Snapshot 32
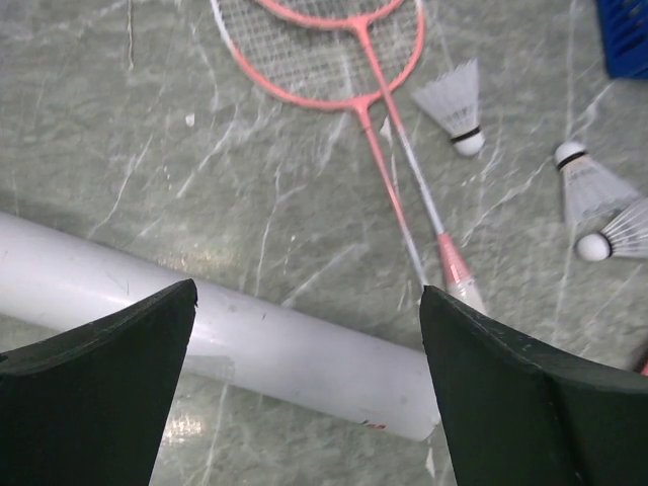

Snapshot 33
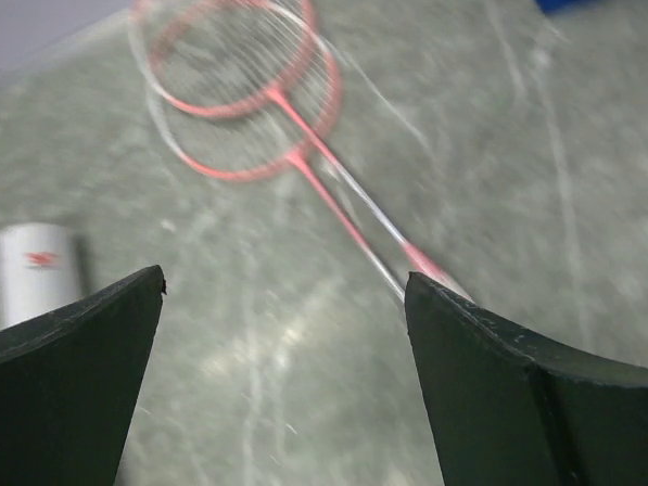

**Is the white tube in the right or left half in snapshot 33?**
left

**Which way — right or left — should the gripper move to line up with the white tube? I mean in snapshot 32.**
left

